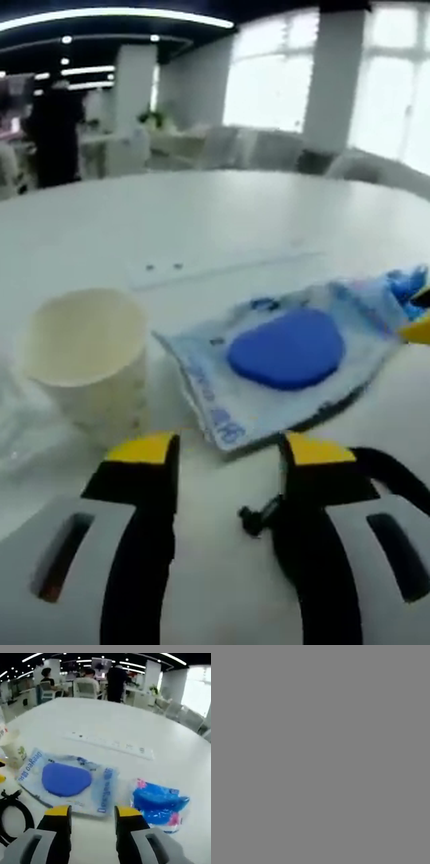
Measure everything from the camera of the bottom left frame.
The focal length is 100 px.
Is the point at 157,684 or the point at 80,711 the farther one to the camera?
the point at 157,684

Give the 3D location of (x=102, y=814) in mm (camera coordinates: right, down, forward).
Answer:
(-3, 85, 142)

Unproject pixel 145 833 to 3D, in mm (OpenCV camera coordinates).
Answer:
(31, 52, 55)

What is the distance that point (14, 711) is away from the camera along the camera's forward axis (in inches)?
104.76

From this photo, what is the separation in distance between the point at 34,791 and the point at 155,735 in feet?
1.522

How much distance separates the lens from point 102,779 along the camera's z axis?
0.620 feet

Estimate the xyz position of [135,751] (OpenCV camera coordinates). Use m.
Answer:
(0.090, -0.020, 0.299)

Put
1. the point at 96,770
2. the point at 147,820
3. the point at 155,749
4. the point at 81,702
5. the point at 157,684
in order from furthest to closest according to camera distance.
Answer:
the point at 157,684, the point at 81,702, the point at 155,749, the point at 96,770, the point at 147,820

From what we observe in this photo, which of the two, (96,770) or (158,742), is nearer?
(96,770)

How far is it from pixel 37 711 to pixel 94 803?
0.644 metres

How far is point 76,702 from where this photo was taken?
655 mm

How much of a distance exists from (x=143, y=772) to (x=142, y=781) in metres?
0.039

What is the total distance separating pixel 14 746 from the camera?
0.529 feet

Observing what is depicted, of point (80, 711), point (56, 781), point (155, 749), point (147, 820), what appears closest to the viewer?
point (147, 820)

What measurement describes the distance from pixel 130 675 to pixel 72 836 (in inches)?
232.46

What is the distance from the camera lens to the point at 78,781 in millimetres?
187

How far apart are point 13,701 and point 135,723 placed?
18.538 feet

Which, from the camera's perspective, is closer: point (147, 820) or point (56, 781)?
point (147, 820)

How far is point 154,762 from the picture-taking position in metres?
0.278

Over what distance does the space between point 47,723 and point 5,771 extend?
278mm

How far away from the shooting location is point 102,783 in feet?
0.603

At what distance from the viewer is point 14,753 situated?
6.63 inches

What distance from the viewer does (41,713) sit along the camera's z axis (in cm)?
47.0
